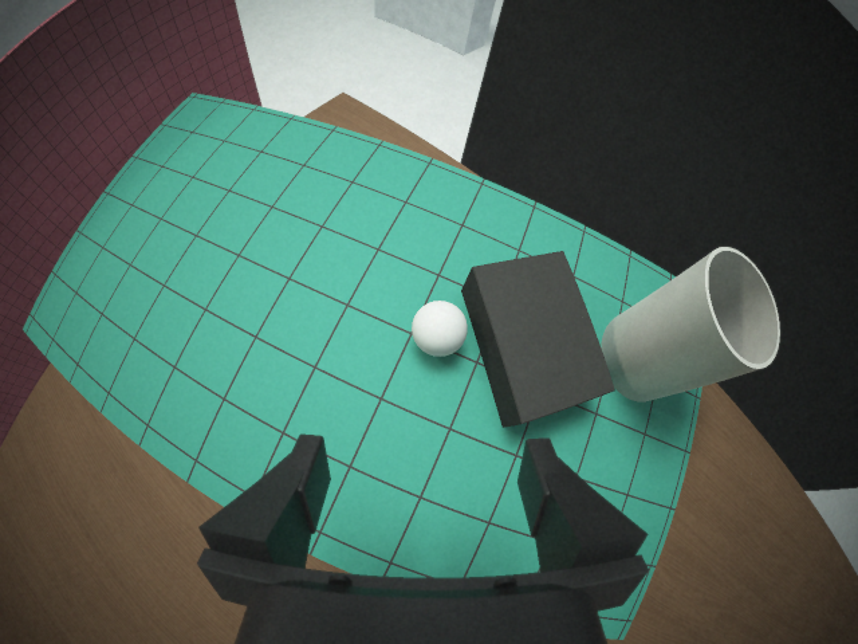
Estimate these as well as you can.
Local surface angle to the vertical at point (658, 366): 0 degrees
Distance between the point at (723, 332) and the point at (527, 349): 17 centimeters
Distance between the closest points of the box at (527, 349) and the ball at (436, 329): 1 centimeter
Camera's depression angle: 70 degrees
